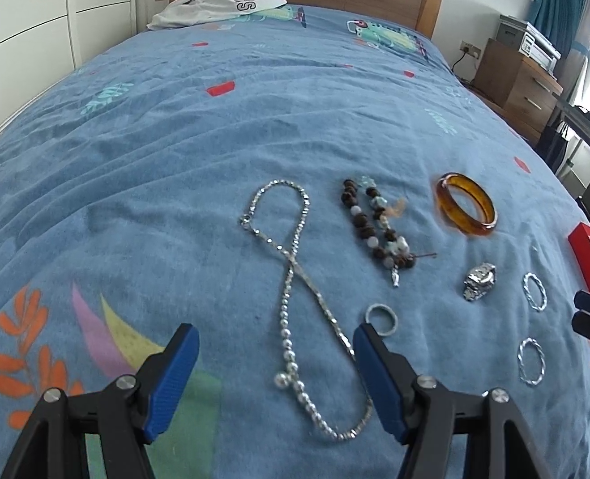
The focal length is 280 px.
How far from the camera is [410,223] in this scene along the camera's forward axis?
0.203 m

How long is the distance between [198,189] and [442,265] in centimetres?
19.0

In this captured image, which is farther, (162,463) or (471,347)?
(471,347)

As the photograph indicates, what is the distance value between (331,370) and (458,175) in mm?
238

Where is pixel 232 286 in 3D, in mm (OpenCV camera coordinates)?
(-35, 26, 149)

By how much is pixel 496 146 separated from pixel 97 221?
1.967 ft

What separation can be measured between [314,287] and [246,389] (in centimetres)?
6.9

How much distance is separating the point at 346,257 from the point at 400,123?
0.800ft

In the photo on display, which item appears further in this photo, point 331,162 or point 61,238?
point 331,162

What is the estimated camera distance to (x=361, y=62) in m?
0.554

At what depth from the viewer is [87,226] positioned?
15.7cm

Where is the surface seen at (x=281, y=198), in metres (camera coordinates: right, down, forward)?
(-0.009, -0.029, 0.196)

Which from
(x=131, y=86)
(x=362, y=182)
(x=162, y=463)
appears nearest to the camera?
(x=162, y=463)

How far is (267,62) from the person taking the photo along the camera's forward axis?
413mm

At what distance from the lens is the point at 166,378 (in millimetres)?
72

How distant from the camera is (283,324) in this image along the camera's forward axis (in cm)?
14.1

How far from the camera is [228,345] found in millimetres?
129

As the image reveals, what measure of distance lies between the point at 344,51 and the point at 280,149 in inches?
23.65

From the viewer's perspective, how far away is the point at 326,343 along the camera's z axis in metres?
0.139

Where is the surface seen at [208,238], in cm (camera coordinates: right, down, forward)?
(-5.4, -0.1, 16.6)

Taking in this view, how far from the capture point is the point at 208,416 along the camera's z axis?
4.16 inches

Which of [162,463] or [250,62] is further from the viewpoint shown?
[250,62]

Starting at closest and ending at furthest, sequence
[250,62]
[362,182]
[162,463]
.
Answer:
[162,463], [362,182], [250,62]
